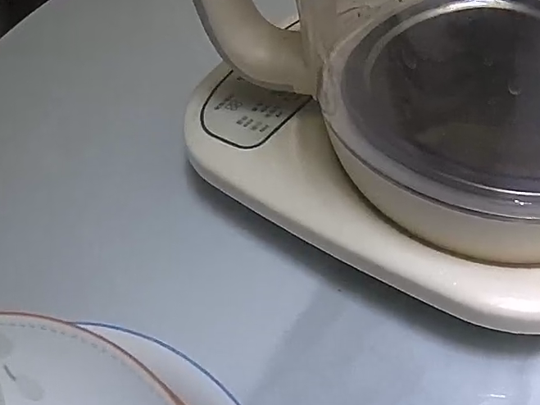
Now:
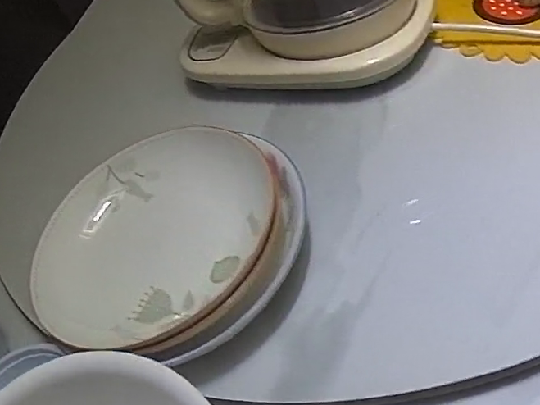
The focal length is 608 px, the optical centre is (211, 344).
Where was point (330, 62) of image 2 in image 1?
[461, 273]
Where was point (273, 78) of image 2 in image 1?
[336, 247]
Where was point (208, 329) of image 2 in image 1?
out of view
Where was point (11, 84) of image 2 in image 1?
out of view
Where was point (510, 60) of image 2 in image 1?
out of view
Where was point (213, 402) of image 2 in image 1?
out of view
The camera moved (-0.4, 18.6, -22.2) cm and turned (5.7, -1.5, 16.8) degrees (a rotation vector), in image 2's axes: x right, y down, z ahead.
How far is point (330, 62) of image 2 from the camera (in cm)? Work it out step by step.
Match in image 1: (461, 273)
Lens distortion: too large to triangulate
Estimated depth ≈ 42.7 cm
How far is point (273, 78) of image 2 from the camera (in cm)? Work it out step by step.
Match in image 1: (336, 247)
Lens distortion: too large to triangulate
Estimated depth ≈ 45.6 cm
